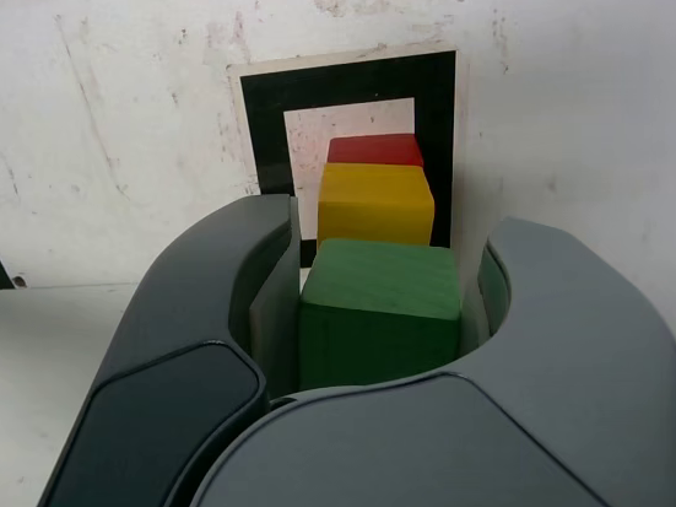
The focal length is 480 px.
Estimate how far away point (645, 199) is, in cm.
23.5
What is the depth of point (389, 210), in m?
0.164
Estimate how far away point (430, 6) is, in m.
0.201
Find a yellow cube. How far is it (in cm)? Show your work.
Location: (369, 201)
Edges: (318, 205), (433, 205)
Size in pixels = 433 − 318 = 115 px
Real size ≈ 3.9 cm
Distance = focal length × real size / size in pixels = 480 × 3.9 / 115 = 16.3 cm
